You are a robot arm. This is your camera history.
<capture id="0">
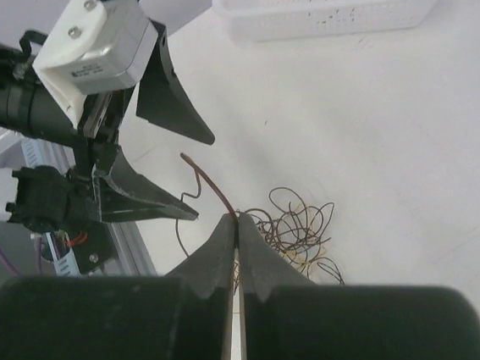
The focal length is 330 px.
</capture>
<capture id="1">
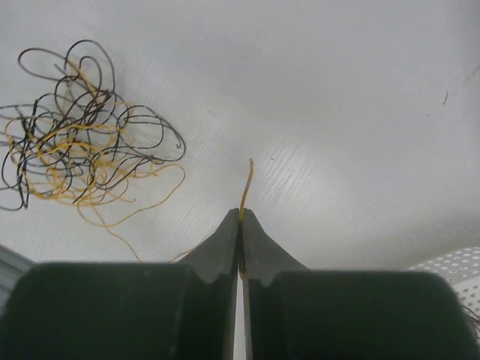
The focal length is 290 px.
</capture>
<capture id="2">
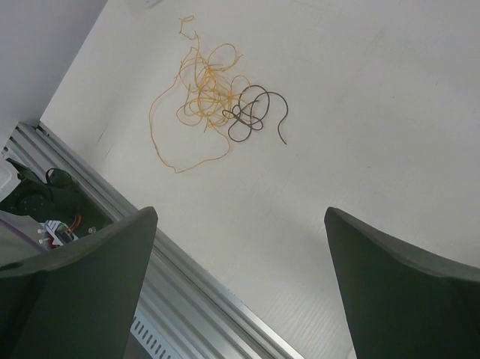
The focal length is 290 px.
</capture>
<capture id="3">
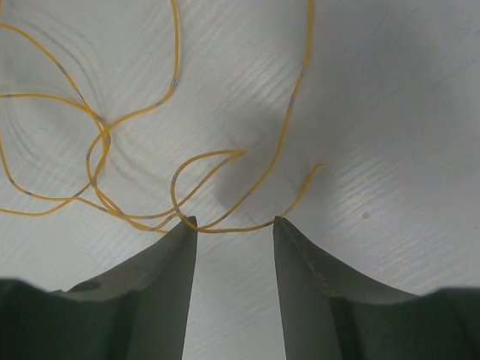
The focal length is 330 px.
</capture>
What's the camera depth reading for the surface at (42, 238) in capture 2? The scene depth at the surface at (42, 238) in capture 2 is 0.607 meters.
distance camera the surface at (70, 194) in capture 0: By my estimate, the surface at (70, 194) in capture 0 is 0.507 meters from the camera.
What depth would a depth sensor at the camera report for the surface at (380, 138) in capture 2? From the lens, the surface at (380, 138) in capture 2 is about 0.403 meters away.
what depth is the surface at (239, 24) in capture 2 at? From where the picture was taken, the surface at (239, 24) in capture 2 is about 0.524 meters away.
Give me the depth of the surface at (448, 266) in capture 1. The distance between the lens and the surface at (448, 266) in capture 1 is 0.352 meters.
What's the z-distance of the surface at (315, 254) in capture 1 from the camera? Seen from the camera, the surface at (315, 254) in capture 1 lies at a depth of 0.358 meters.
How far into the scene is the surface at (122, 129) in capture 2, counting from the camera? The scene depth at the surface at (122, 129) in capture 2 is 0.580 meters.
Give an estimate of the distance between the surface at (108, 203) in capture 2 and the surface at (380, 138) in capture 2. Between the surface at (108, 203) in capture 2 and the surface at (380, 138) in capture 2, the distance is 0.488 meters.
